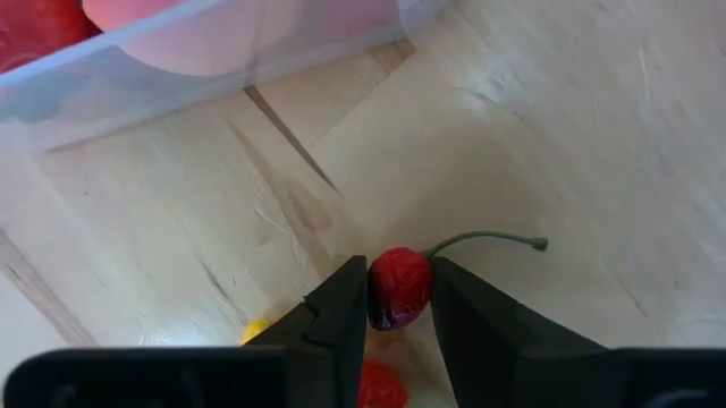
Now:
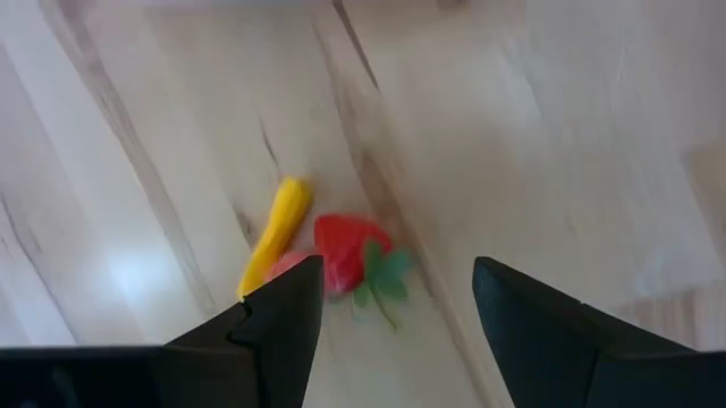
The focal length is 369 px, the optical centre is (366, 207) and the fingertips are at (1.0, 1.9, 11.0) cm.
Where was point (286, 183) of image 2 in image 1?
[252, 323]
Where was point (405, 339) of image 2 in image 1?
out of view
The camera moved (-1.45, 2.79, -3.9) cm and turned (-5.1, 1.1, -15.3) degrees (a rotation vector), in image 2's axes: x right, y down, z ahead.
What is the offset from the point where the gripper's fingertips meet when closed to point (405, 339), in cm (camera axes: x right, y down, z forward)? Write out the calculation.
Same point in image 1: out of view, so can't triangulate
Estimated depth ≈ 16.6 cm
Right of the camera = (x − centre x) × depth ÷ focal length = (405 − 366) × 16.6 ÷ 369 = 1.8 cm
Down from the camera = (y − centre y) × depth ÷ focal length = (339 − 207) × 16.6 ÷ 369 = 5.9 cm
Offset = (right, down, depth) − fingertips = (1.8, 5.9, 16.6) − (1.0, 1.9, 11.0) = (0.8, 4.0, 5.6) cm
Between the fingers? no
